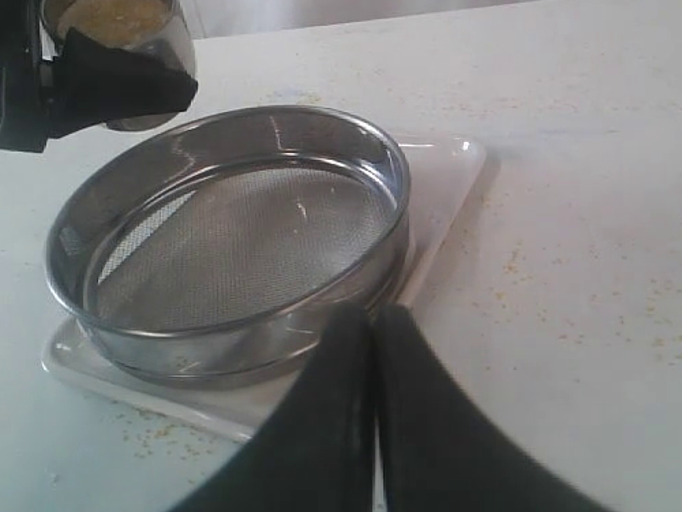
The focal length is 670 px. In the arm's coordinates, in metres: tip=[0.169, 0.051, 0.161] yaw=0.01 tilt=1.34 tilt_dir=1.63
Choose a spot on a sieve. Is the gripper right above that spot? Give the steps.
Sieve: pixel (232, 331)
Where the gripper would land: below the image
Error right in the image ≈ -0.080 m
Error up in the image ≈ 0.131 m
Image right, in the arm's axes = (cos(yaw), sin(yaw)) = (cos(0.01), sin(0.01)) = (1.000, 0.010)
Image up, in the arm's axes = (-sin(yaw), cos(yaw)) = (-0.010, 1.000)
Move = error right × image right + error up × image up = -0.080 × (1.000, 0.010) + 0.131 × (-0.010, 1.000) = (-0.081, 0.130) m
Target = tip + move = (0.169, 0.051) + (-0.081, 0.130) = (0.088, 0.181) m
Length of the move = √((-0.081)² + 0.130²) = 0.153 m
Lined up (within 0.02 m)? 0.153 ≥ 0.02, so no
